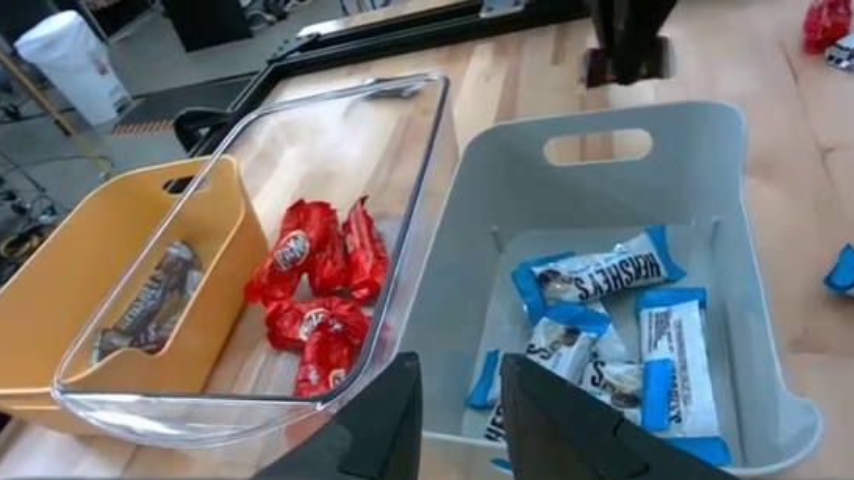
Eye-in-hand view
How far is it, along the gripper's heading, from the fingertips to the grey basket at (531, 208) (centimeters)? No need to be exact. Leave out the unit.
22
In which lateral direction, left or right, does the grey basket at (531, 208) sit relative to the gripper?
right
